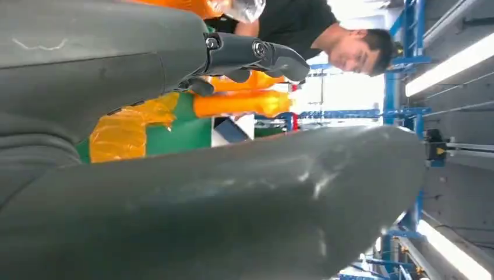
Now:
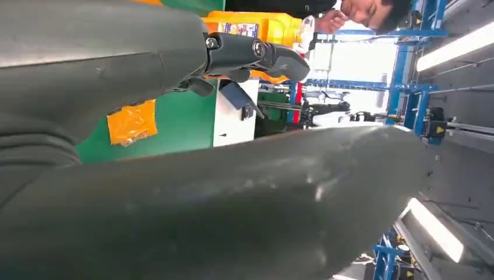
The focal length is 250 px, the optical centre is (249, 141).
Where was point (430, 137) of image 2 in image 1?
[431, 159]
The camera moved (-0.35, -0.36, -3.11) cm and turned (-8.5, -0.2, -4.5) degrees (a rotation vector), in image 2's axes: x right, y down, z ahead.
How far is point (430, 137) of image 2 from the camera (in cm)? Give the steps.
Match in image 1: (431, 159)
Lens distortion: small
Without the rotation = (431, 159) rotated by (8.5, 0.2, 4.5) degrees = (431, 136)
Parallax in x = 431 - 430 = 1 px, too small to triangulate
Estimated depth ≈ 243.4 cm
